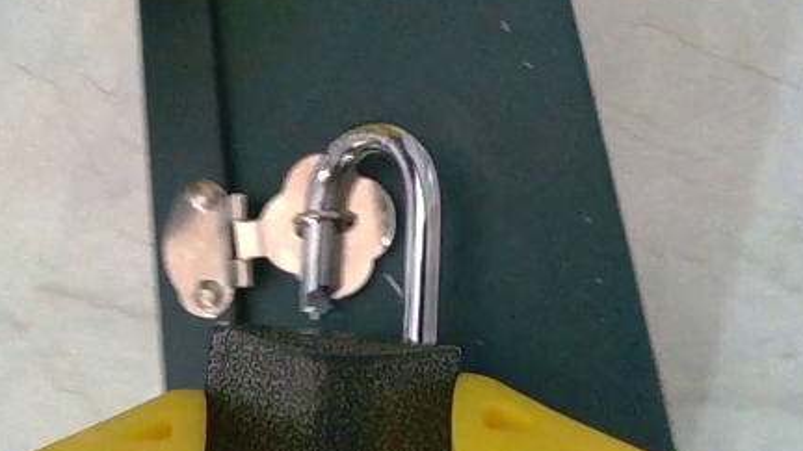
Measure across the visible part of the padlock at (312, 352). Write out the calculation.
Physical size ≈ 3.0 cm
Opposite edges: (213, 346), (458, 362)
Apparent size = sqrt((458 - 213)^2 + (362 - 346)^2) = 246 px
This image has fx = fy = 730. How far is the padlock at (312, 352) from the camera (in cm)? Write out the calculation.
Distance = focal length * physical size / apparent size = 730 * 3.0 / 246 = 8.9 cm
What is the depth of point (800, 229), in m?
0.20
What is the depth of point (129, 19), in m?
0.30
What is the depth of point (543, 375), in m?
0.10
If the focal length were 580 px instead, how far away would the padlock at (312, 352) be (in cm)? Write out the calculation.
Distance = focal length * physical size / apparent size = 580 * 3.0 / 246 = 7.1 cm
